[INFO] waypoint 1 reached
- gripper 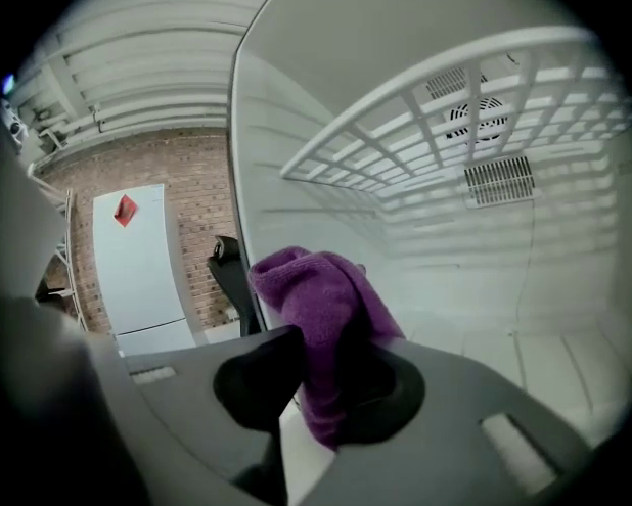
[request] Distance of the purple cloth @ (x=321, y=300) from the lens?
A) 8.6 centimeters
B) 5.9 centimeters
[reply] A
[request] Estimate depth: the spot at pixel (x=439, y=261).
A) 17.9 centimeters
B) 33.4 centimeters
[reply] A
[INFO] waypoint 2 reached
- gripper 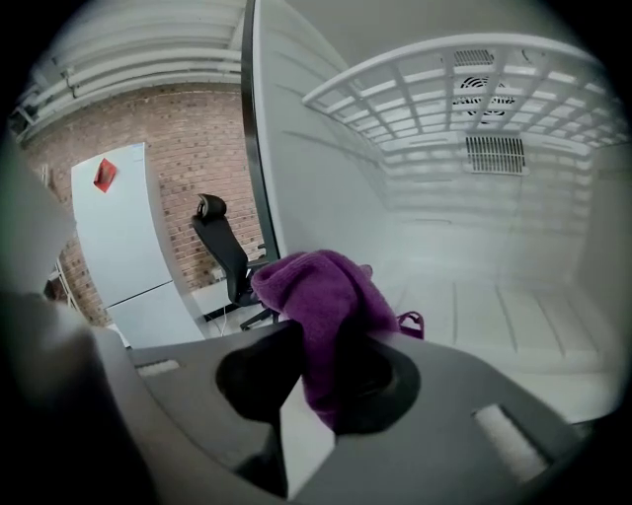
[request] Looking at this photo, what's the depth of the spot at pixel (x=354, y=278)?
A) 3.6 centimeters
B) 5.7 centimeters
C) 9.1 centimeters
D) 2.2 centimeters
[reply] C
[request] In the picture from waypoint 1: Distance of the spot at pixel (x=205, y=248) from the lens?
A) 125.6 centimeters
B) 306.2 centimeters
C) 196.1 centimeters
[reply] A
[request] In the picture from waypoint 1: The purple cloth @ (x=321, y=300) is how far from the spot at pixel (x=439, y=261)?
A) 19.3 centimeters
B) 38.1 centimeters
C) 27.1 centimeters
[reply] A
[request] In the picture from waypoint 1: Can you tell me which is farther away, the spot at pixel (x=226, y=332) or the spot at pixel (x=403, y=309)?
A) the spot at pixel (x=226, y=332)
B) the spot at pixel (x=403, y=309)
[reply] A
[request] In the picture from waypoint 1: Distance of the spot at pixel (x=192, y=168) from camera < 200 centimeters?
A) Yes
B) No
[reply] A
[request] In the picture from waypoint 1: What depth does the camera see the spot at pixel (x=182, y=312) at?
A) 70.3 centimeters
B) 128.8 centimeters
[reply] A
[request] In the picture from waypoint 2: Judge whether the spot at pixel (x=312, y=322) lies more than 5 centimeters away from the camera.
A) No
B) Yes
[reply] B
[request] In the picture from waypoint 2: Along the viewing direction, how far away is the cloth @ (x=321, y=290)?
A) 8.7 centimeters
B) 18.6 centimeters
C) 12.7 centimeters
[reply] A
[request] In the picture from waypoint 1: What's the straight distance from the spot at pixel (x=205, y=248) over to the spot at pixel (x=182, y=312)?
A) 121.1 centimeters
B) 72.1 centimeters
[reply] B
